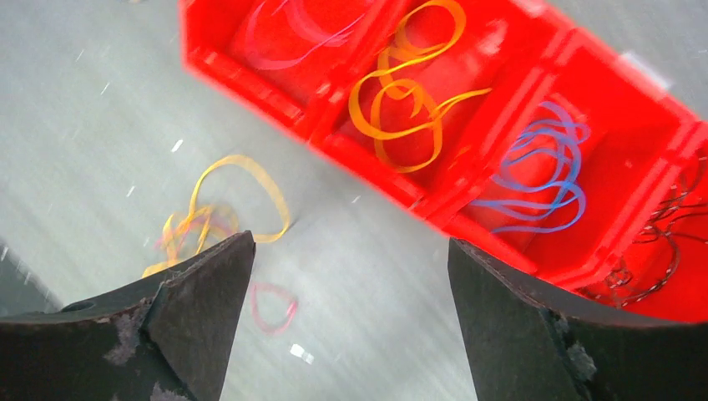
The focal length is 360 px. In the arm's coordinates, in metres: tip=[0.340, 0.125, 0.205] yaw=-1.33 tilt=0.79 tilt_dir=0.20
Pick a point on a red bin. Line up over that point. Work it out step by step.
Red bin: at (251, 83)
Spot straight below the gripper: (343, 201)
Gap right in the image ≈ -0.075 m
Gap up in the image ≈ 0.099 m
Image right, in the arm's axes = (cos(yaw), sin(yaw)) = (cos(-1.33), sin(-1.33)) = (0.238, -0.971)
Image up, in the arm's axes = (-sin(yaw), cos(yaw)) = (0.971, 0.238)
Move = gap right · image right + gap up · image up = -0.075 · (0.238, -0.971) + 0.099 · (0.971, 0.238) = (0.078, 0.096) m
Target = tip + move = (0.340, 0.125) + (0.078, 0.096) = (0.418, 0.221) m
Length of the move = √(0.078² + 0.096²) = 0.124 m
Lined up before moving (within 0.02 m)? 0.124 ≥ 0.02, so no
